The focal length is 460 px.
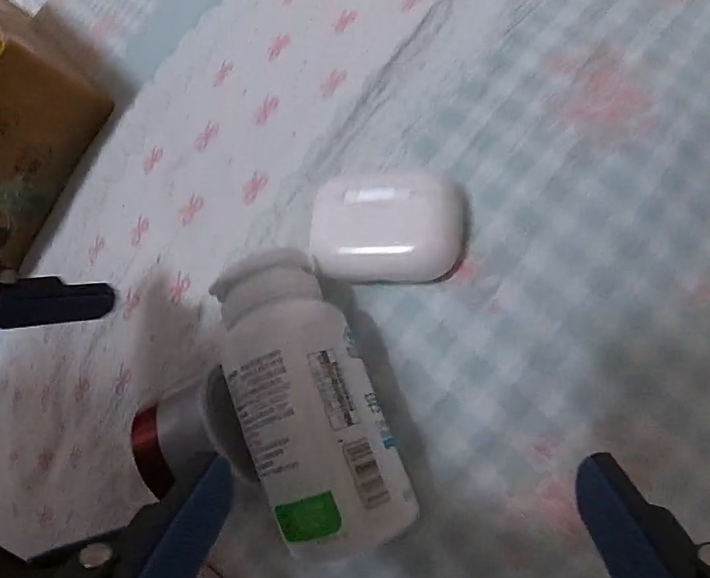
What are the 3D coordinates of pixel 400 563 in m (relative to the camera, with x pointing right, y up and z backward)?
(0.015, -0.100, -0.148)

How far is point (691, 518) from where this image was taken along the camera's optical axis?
0.391 ft

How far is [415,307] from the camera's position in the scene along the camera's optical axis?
16.5cm

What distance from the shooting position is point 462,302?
16.1 centimetres

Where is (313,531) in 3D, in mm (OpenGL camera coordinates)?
(-14, -71, -124)

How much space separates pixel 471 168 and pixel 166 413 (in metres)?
0.143

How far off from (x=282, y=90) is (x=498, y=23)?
0.103m

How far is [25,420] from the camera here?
0.220 metres

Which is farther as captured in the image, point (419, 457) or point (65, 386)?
point (65, 386)

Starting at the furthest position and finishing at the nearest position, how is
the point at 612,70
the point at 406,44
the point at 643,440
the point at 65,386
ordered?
the point at 65,386 > the point at 406,44 > the point at 612,70 > the point at 643,440

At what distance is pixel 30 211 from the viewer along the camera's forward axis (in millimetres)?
233

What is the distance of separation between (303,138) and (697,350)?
0.587ft

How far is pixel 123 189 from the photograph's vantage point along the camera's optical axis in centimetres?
22.3

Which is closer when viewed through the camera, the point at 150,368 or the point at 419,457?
the point at 419,457

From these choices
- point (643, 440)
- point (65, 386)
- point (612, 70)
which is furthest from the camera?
point (65, 386)

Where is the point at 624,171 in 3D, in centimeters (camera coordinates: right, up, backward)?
(10.1, 4.7, -15.1)

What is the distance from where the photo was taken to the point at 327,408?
138mm

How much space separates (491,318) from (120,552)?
133 millimetres

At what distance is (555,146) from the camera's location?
0.527 ft

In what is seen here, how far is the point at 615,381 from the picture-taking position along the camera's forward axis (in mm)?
139

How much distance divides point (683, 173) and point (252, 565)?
235 millimetres

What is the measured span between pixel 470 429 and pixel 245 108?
0.172 meters

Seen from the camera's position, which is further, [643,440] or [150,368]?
[150,368]
